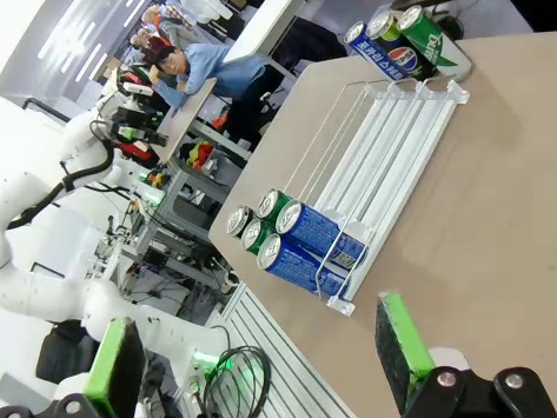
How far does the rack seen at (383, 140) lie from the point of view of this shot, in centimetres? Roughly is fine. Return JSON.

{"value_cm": 72}

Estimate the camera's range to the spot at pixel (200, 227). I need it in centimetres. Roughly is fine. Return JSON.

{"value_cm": 294}

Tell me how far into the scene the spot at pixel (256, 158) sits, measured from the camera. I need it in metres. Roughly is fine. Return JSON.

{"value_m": 1.20}

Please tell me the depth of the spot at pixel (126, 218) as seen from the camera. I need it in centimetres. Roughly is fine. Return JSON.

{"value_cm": 311}

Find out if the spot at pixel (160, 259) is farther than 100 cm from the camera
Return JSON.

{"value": true}

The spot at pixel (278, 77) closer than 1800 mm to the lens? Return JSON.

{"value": false}

